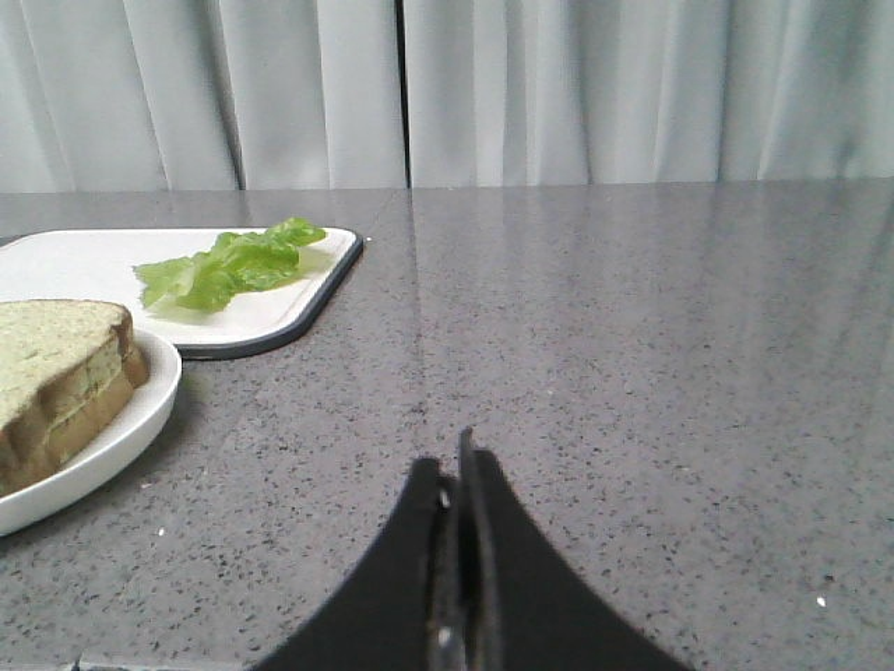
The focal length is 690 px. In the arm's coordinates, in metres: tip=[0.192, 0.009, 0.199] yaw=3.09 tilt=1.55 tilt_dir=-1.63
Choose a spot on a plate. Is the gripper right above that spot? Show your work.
Plate: at (132, 432)
Where the gripper would land: below the image
Gap right in the image ≈ -0.134 m
Gap up in the image ≈ 0.146 m
Image right, in the arm's axes = (cos(yaw), sin(yaw)) = (cos(3.09), sin(3.09)) = (-0.999, 0.052)
Image up, in the arm's axes = (-sin(yaw), cos(yaw)) = (-0.052, -0.999)
Move = gap right * image right + gap up * image up = -0.134 * (-0.999, 0.052) + 0.146 * (-0.052, -0.999) = (0.126, -0.153) m
New position = tip + move = (0.192, 0.009) + (0.126, -0.153) = (0.318, -0.144) m
Length of the move = sqrt(0.126^2 + (-0.153)^2) = 0.198 m
Lined up (within 0.02 m)? 0.198 >= 0.02, so no
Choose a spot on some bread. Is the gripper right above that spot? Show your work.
Bread: at (73, 366)
Where the gripper would land: below the image
Gap right in the image ≈ -0.165 m
Gap up in the image ≈ 0.171 m
Image right, in the arm's axes = (cos(yaw), sin(yaw)) = (cos(3.09), sin(3.09)) = (-0.999, 0.052)
Image up, in the arm's axes = (-sin(yaw), cos(yaw)) = (-0.052, -0.999)
Move = gap right * image right + gap up * image up = -0.165 * (-0.999, 0.052) + 0.171 * (-0.052, -0.999) = (0.156, -0.179) m
New position = tip + move = (0.192, 0.009) + (0.156, -0.179) = (0.348, -0.170) m
Length of the move = sqrt(0.156^2 + (-0.179)^2) = 0.237 m
Lined up (within 0.02 m)? 0.237 >= 0.02, so no
